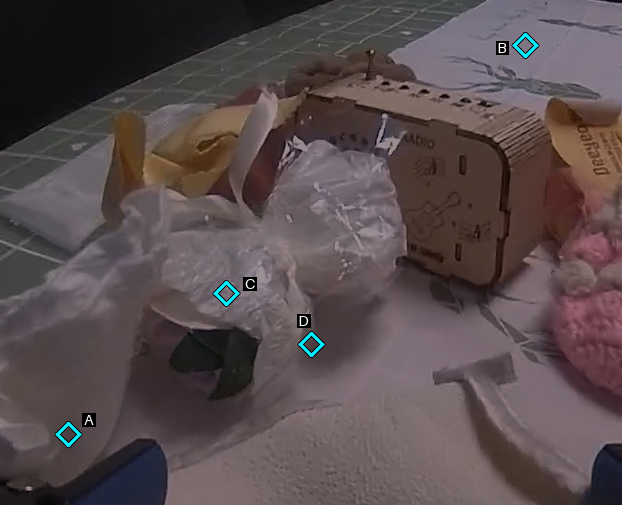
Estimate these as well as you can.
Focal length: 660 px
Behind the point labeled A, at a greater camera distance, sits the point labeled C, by 0.032 m.
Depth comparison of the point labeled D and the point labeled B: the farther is the point labeled B.
